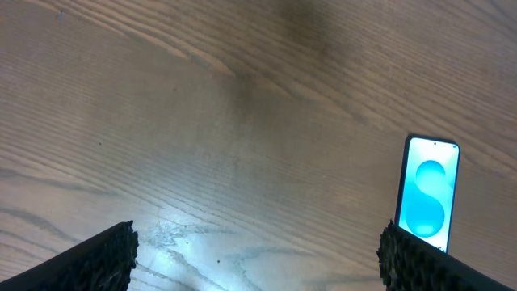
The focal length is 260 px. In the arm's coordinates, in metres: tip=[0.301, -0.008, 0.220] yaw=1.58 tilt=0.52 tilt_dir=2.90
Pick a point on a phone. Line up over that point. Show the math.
Phone: at (431, 153)
Spot straight below the gripper: (233, 181)
Error right in the picture: about 0.260 m
Error up in the picture: about 0.037 m
Picture right, in the arm's axes = (cos(yaw), sin(yaw)) = (cos(1.58), sin(1.58)) = (-0.009, 1.000)
Picture up, in the arm's axes = (-sin(yaw), cos(yaw)) = (-1.000, -0.009)
Move = error right * picture right + error up * picture up = 0.260 * (-0.009, 1.000) + 0.037 * (-1.000, -0.009) = (-0.039, 0.260) m
Target = tip + move = (0.301, -0.008) + (-0.039, 0.260) = (0.262, 0.252) m
Length of the move = sqrt((-0.039)^2 + 0.260^2) = 0.263 m
Already lined up (within 0.02 m)? 0.263 >= 0.02, so no
